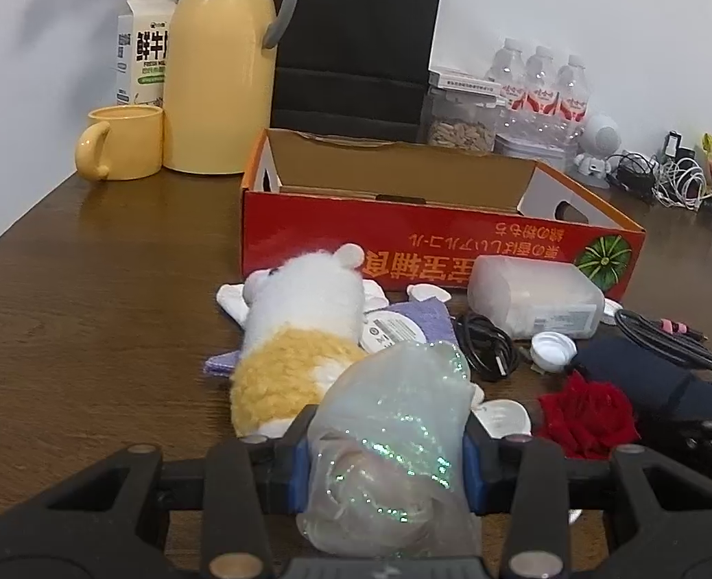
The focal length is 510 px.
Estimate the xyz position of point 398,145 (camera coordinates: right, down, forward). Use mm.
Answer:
(45, -158, 549)

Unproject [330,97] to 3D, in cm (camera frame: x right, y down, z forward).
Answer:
(-3.9, -27.6, 70.1)

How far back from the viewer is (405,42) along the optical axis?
67.0cm

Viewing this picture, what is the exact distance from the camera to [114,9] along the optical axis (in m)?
0.688

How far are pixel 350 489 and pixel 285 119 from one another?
0.676 meters

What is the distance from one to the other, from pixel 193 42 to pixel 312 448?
1.780ft

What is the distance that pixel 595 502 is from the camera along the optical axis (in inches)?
3.60

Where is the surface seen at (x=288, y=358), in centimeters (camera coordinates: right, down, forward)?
(-2.6, 2.7, 19.8)

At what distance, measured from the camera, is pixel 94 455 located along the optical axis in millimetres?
209

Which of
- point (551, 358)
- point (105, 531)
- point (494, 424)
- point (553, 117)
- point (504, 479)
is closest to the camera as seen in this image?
point (105, 531)

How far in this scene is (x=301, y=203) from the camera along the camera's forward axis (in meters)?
0.335

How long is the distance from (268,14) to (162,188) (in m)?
0.236

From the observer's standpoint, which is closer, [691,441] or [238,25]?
[691,441]

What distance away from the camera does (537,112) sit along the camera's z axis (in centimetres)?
79.8

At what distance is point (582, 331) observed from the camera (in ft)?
1.103

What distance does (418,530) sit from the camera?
10.5cm

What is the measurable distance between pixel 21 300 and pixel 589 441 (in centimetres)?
36.9

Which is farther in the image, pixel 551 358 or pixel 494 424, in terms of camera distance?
pixel 551 358

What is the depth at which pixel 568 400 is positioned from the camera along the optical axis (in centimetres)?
24.4

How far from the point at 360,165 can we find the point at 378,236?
0.227 m

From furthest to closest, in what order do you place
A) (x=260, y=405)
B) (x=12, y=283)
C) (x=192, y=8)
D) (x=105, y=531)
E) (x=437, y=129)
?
(x=437, y=129)
(x=192, y=8)
(x=12, y=283)
(x=260, y=405)
(x=105, y=531)

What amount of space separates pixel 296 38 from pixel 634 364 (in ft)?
2.011

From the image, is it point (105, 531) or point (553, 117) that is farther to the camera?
point (553, 117)
